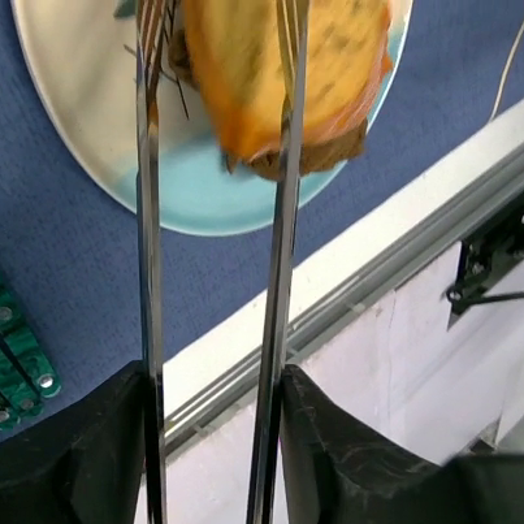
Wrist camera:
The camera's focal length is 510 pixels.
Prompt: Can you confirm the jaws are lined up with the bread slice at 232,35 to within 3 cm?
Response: No

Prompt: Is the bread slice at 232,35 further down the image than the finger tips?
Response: No

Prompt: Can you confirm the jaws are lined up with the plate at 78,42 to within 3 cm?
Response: No

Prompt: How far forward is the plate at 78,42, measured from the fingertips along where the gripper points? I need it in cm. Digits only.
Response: 11.2

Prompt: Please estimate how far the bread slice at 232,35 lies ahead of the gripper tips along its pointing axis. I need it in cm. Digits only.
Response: 9.1

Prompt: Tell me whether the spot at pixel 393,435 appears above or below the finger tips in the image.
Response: Below

